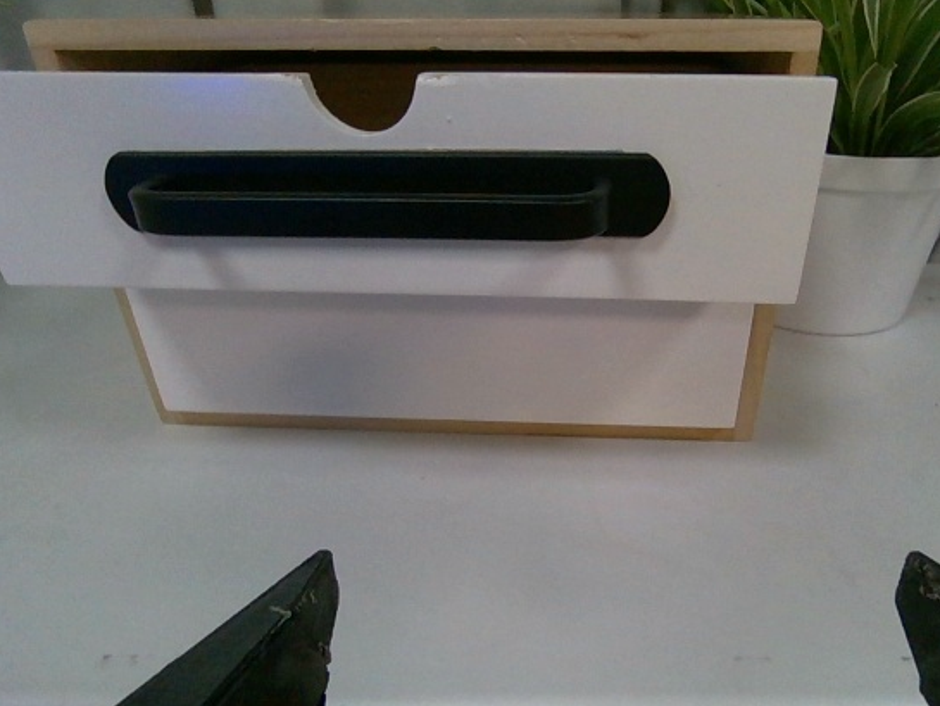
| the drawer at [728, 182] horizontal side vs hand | Right |
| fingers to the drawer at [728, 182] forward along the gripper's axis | 6.9 in |
